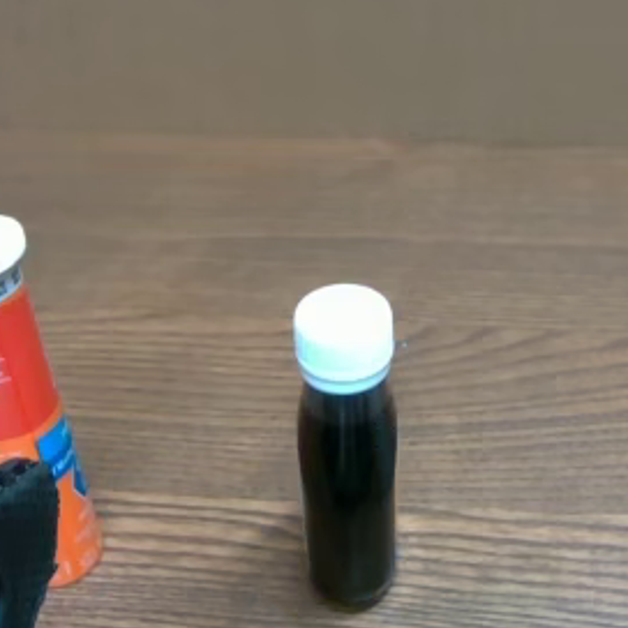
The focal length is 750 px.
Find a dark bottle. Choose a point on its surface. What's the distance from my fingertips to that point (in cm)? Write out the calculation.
Where the fingertips would meet: pixel (404, 504), depth ≈ 9.5 cm
Dark bottle: pixel (345, 317), depth ≈ 22.2 cm
Ahead = object depth − fingertip depth = 22.2 − 9.5 = 12.7 cm
Right of the fingertips ≈ -1.9 cm
Down from the fingertips ≈ -1.1 cm
Distance = √(ahead² + right² + down²) = √(12.7² + (-1.9)² + (-1.1)²) = 12.9 cm
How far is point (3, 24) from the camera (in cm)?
58.5
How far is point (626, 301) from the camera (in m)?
0.423
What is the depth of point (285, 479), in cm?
31.0
